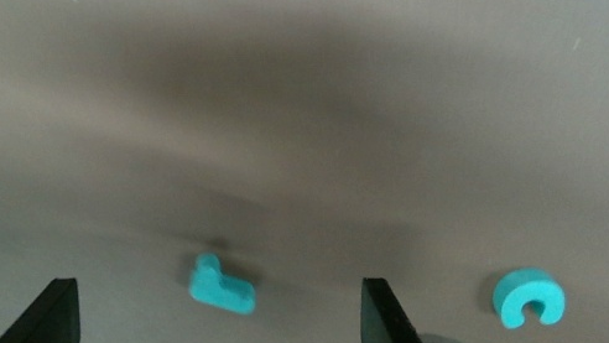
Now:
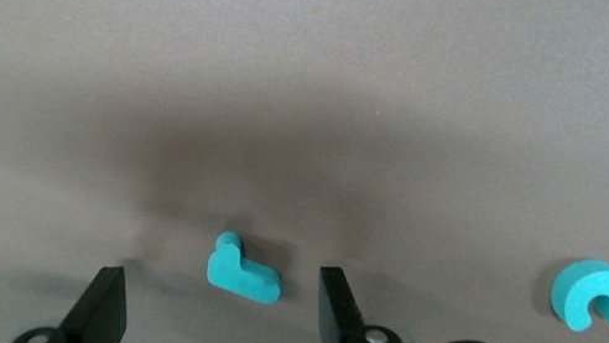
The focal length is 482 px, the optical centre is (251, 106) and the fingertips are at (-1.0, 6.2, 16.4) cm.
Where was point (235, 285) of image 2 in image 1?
[214, 298]
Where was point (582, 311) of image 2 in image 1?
[517, 312]
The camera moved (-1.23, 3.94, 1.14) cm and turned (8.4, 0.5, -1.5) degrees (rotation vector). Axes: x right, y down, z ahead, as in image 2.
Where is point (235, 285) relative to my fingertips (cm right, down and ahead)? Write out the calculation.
In image 1: (214, 298)
Lens distortion: small
Corrected for the turn = (214, 298) rotated by (-8.4, -0.5, 1.5) degrees = (201, 385)
Disparity in y = 385 - 285 = 100 px
Pixels from centre = 385 - 106 = 279 px
Depth = (focal length * move down - pixels from centre * move ahead) / disparity = (482 * 3.94 - 279 * 1.14) / 100 = (1899.08 - 318.06) / 100 = 1581.02 / 100 = 15.8 cm
Right of the camera = (x - centre x) * depth / focal length = (235 - 251) * 15.8 / 482 = -0.5 cm
Down from the camera = (y - centre y) * depth / focal length = (285 - 106) * 15.8 / 482 = 5.9 cm
From the fingertips = (right, down, depth) - fingertips = (-0.5, 5.9, 15.8) - (-1.0, 6.2, 16.4) = (0.5, -0.3, -0.6) cm
Between the fingers? yes
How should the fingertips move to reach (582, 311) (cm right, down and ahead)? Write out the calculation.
In image 1: (517, 312)
Lens distortion: small
Corrected for the turn = (517, 312) rotated by (-8.4, -0.5, 1.5) degrees = (526, 408)
Disparity in y = 408 - 311 = 97 px
Pixels from centre = 408 - 106 = 302 px
Depth = (focal length * move down - pixels from centre * move ahead) / disparity = (482 * 3.94 - 302 * 1.14) / 97 = (1899.08 - 344.28) / 97 = 1554.8 / 97 = 16.0 cm
Right of the camera ~ 11.1 cm
Down from the camera ~ 6.9 cm
From the fingertips = (right, down, depth) - fingertips = (11.1, 6.9, 16.0) - (-1.0, 6.2, 16.4) = (12.1, 0.7, -0.4) cm
Between the fingers? no
